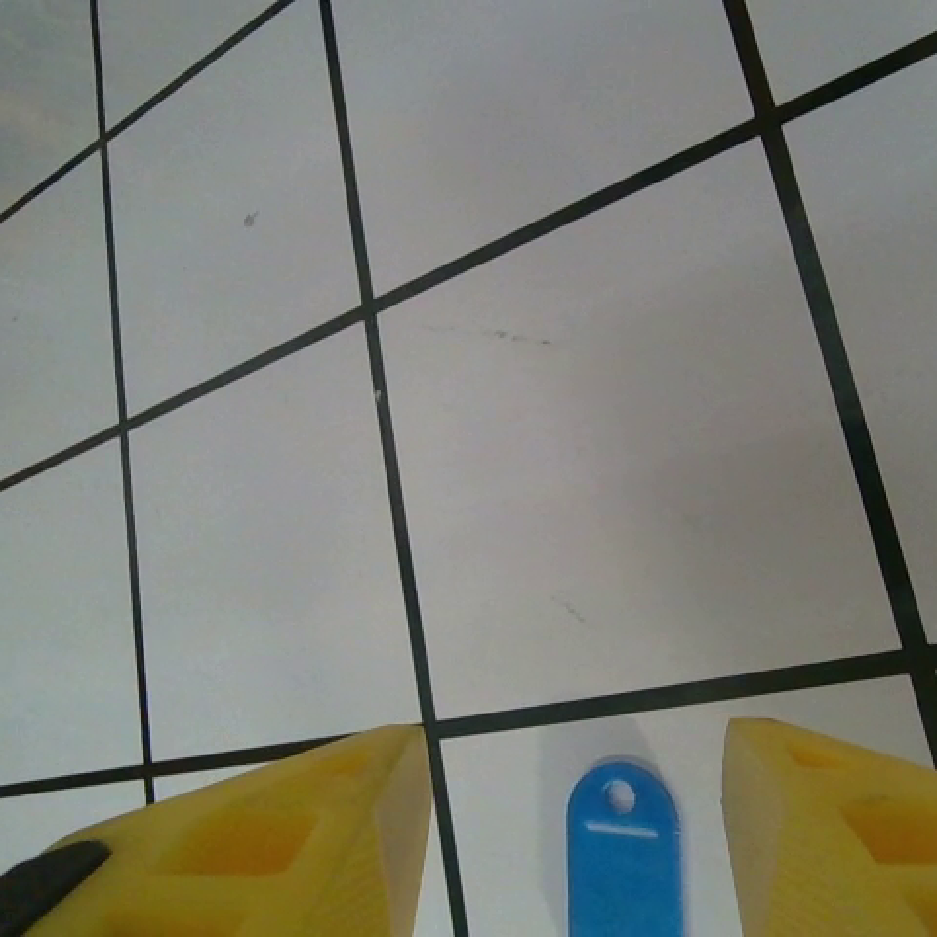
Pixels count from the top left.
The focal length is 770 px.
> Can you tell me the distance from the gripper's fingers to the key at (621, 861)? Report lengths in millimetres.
Distance is 61 mm.
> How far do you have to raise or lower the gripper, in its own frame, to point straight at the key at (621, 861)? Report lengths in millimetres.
It's 54 mm down.
